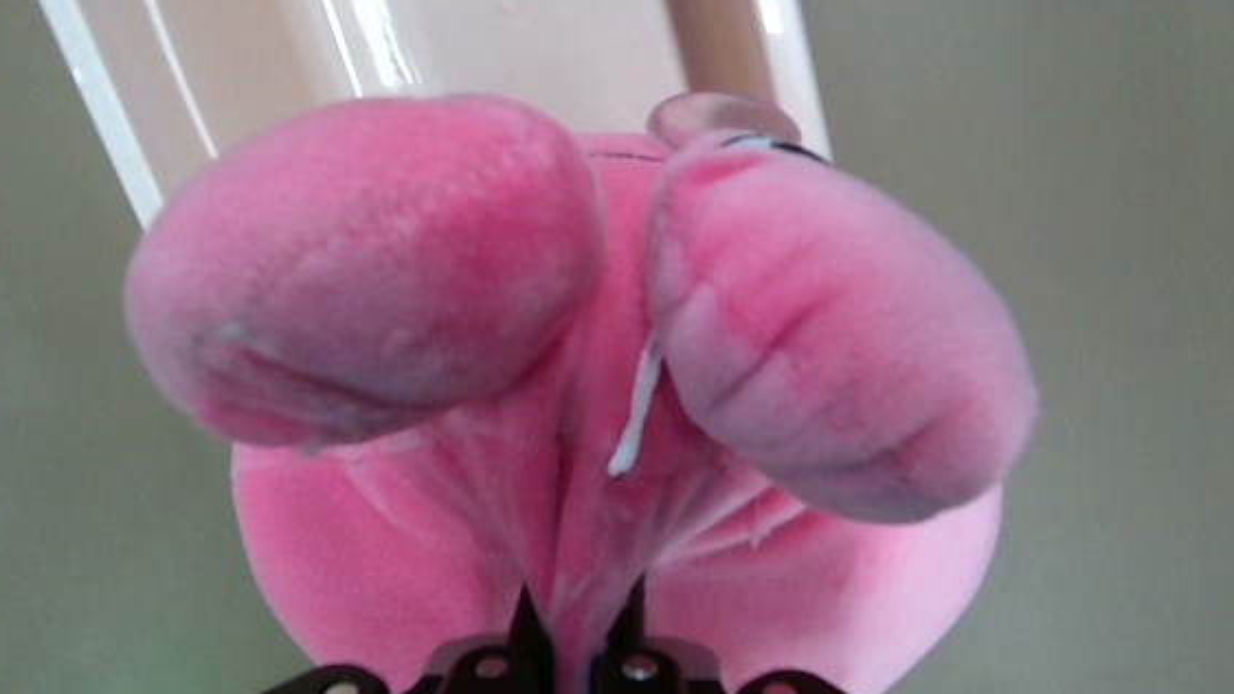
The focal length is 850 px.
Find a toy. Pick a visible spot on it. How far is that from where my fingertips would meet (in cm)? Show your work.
Where the fingertips would meet: pixel (592, 607), depth ≈ 16.4 cm
Toy: pixel (503, 350), depth ≈ 15.4 cm
Ahead = object depth - fingertip depth = 15.4 - 16.4 = -1.0 cm
Right of the fingertips ≈ -1.5 cm
Down from the fingertips ≈ -5.0 cm
Total distance = √(ahead² + right² + down²) = √((-1.0)² + (-1.5)² + (-5.0)²) = 5.3 cm
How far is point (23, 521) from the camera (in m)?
0.521
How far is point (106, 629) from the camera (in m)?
0.544
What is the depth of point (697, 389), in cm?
15.1
